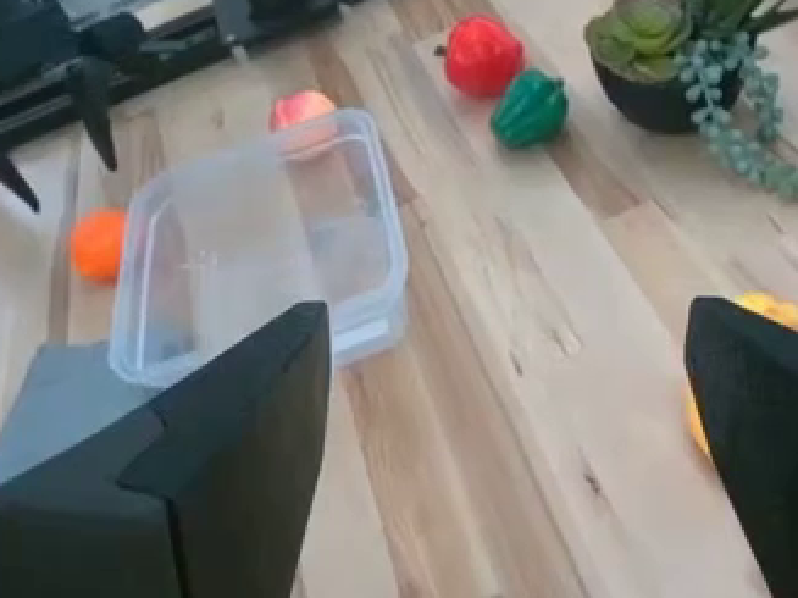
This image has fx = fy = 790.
To line the gripper up with the grey cloth near x=71, y=399, it needs to move 23.3 centimetres to the left.
In the end effector frame, the vertical misalignment between the approach axis and the grey cloth near x=71, y=399 is 23.0 centimetres down.
